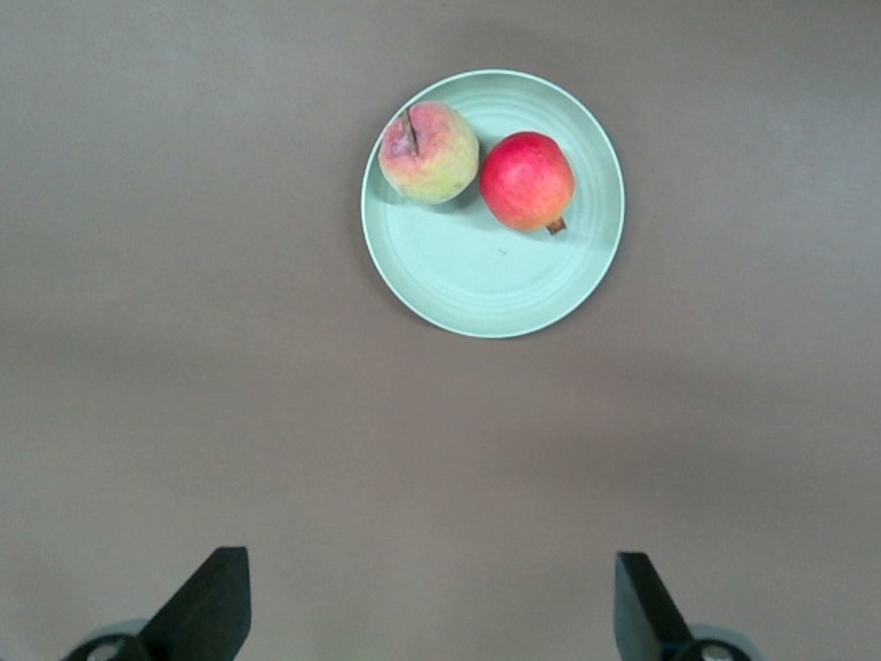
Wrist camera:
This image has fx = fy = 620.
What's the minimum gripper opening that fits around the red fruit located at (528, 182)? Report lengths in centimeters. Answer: Looks like 7.3cm.
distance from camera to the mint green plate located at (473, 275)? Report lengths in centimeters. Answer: The mint green plate located at (473, 275) sits about 57.0cm away.
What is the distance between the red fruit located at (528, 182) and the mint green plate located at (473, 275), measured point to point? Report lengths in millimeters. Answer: Looks like 116mm.
